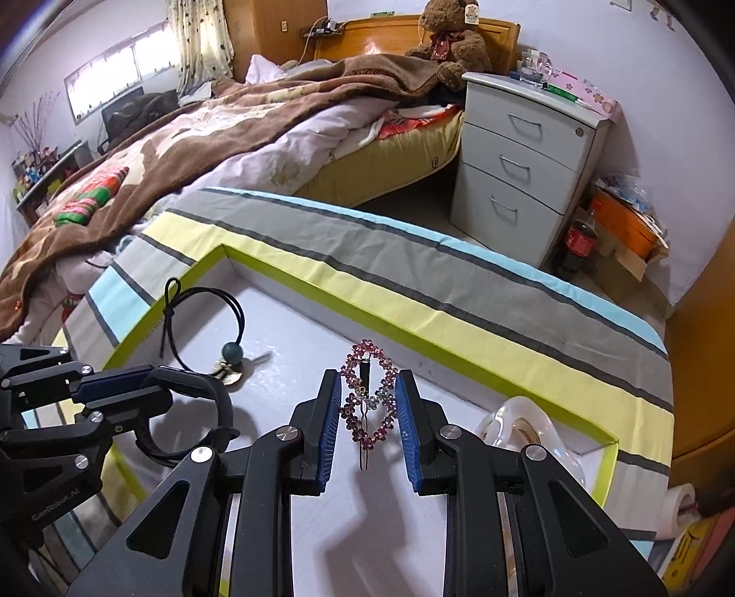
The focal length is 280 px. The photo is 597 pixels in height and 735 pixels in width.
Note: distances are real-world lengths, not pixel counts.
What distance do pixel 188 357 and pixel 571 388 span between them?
0.25 meters

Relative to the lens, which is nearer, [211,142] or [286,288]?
[286,288]

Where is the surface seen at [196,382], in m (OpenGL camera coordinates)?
(-0.085, -0.038, -0.121)

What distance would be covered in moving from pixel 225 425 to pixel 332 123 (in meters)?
0.65

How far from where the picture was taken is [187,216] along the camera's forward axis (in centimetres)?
27.2

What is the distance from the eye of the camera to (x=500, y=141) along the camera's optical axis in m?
0.64

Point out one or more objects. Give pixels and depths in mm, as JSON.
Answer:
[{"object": "teal bead", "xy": [232, 353], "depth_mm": 147}]

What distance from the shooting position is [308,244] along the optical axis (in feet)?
0.73

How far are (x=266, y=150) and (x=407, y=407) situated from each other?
0.56 metres

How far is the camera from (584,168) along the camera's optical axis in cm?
50.1

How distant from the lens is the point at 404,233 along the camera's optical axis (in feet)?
0.73

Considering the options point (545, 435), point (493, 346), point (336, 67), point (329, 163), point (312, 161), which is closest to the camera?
point (545, 435)

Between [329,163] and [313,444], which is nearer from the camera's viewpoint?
[313,444]

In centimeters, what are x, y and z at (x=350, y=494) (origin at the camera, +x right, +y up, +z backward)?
(-0.7, -9.1, -11.6)

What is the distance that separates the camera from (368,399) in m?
0.13

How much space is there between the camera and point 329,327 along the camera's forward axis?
17.1cm

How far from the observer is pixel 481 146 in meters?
0.70

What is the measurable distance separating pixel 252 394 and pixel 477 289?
0.16m
